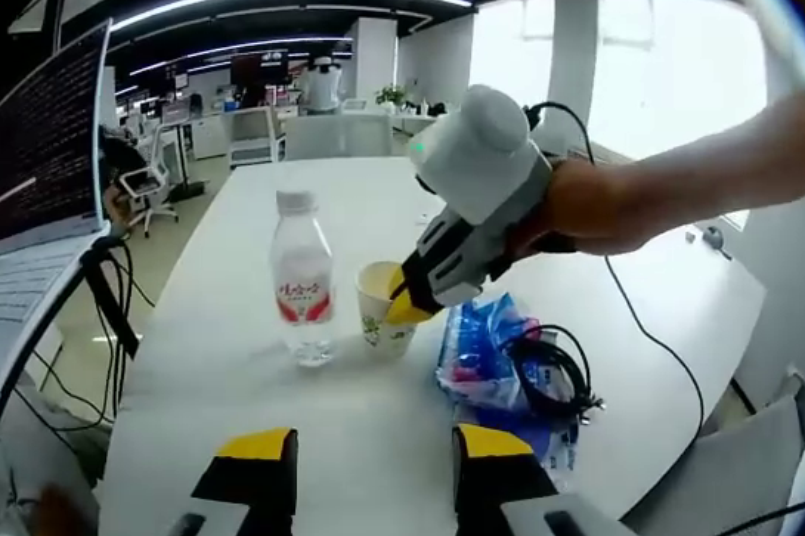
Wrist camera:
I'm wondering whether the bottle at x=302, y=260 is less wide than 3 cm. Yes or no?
No
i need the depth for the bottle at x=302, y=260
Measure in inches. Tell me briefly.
From the lens, the bottle at x=302, y=260 is about 9.3 in away.
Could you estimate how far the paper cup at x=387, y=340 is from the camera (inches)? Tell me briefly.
From the viewpoint of this photo, the paper cup at x=387, y=340 is 11.9 in away.
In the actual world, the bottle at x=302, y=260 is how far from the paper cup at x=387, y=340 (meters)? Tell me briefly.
distance from the bottle at x=302, y=260 to the paper cup at x=387, y=340 is roughly 0.119 m
